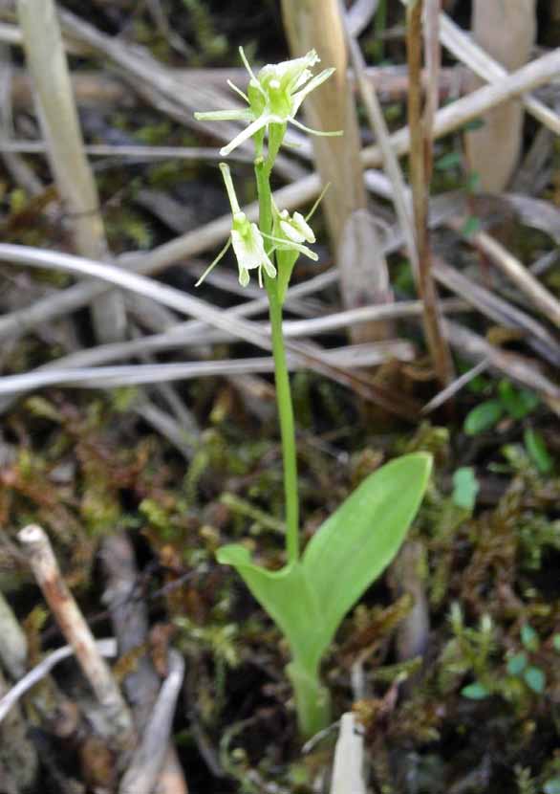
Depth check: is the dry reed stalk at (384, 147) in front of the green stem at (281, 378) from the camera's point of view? No.
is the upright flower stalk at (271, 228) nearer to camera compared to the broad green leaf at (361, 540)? Yes.
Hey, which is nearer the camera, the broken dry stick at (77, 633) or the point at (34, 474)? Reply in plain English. The nearer to the camera, of the broken dry stick at (77, 633) and the point at (34, 474), is the broken dry stick at (77, 633).
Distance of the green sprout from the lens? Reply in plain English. The distance between the camera and the green sprout comes out to 6.3 inches.
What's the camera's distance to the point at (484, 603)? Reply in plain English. The distance between the camera and the point at (484, 603) comes out to 7.2 inches.
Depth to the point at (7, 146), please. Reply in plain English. The camera depth at the point at (7, 146) is 8.2 inches.
